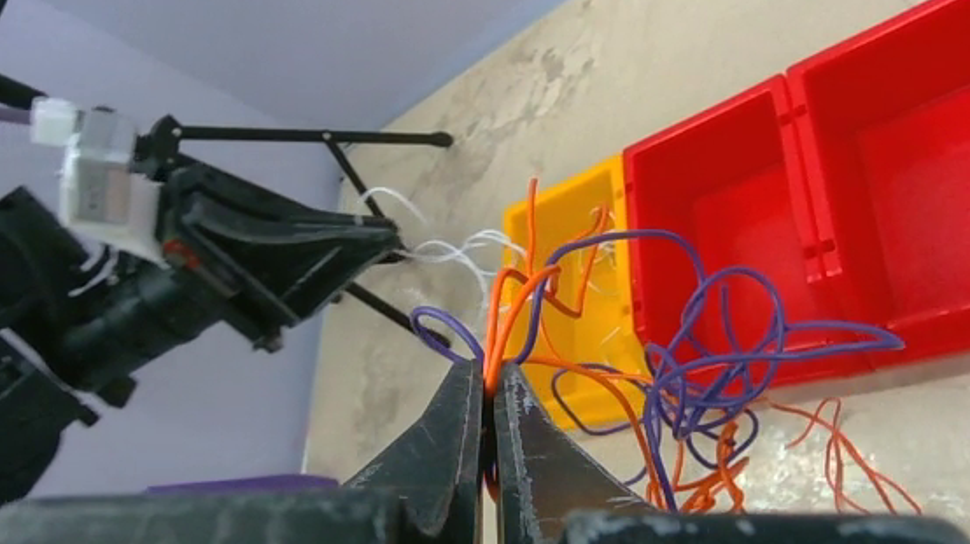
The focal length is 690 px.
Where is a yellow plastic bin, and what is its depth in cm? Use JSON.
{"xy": [601, 338], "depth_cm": 54.9}
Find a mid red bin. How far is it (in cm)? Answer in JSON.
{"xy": [921, 111], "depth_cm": 42.3}
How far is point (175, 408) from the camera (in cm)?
80.7
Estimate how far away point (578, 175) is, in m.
0.520
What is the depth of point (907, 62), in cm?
39.0
